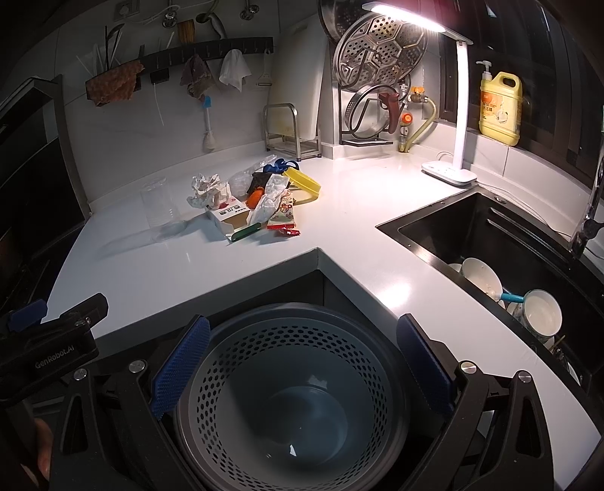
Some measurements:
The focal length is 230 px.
Q: In the actual world, the surface at (164, 409) is how far from the surface at (348, 382)?
Options: 582 mm | 334 mm
A: 334 mm
Q: Is the distance from the camera to the surface at (358, 61) smaller than the distance from the camera to the surface at (164, 409)?
Options: Yes | No
A: No
Q: What's the range from the camera to the surface at (231, 434)?
Options: 143 mm | 102 mm | 202 mm | 284 mm
A: 284 mm
Q: how far past the surface at (161, 383) is the surface at (438, 321), depth-wise
Options: 72 mm | 131 mm
A: 131 mm
Q: depth from camera for the surface at (326, 130)
Options: 295 mm | 594 mm
A: 594 mm
Q: How far away from the viewer does the surface at (348, 382) sit?
Options: 172 mm | 332 mm
A: 332 mm
